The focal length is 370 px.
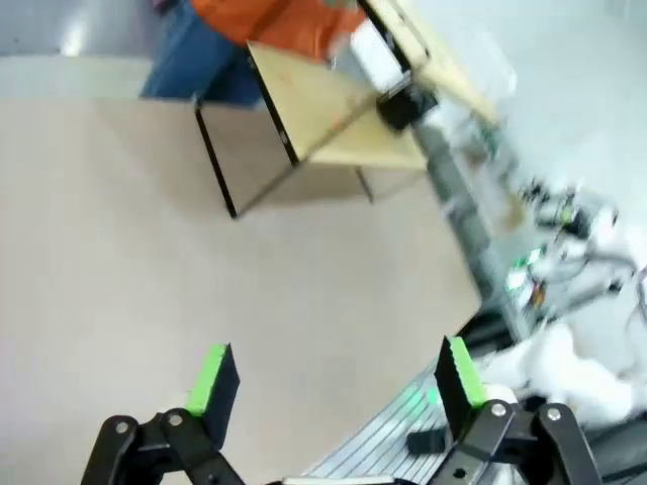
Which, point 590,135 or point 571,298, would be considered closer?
point 571,298

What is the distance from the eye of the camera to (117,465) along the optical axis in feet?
0.233

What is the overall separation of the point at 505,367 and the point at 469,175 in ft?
4.506

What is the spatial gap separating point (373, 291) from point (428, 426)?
49.2 cm

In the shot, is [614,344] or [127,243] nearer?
[127,243]

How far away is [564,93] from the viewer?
9.374ft

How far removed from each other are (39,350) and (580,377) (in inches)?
41.40

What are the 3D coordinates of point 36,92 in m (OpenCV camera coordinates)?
(-1.248, -0.677, 1.136)

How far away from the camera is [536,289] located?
2.029 metres

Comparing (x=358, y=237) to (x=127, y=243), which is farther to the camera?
(x=358, y=237)

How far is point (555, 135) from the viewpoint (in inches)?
119.53

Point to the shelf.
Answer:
(344, 120)

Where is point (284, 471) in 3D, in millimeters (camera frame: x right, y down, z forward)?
(-53, 300, 427)

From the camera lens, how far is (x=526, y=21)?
8.194 feet

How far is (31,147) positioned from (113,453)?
1.485 ft

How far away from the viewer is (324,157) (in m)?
0.478

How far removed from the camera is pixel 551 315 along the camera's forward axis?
226.5cm

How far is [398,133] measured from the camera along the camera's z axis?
697 mm
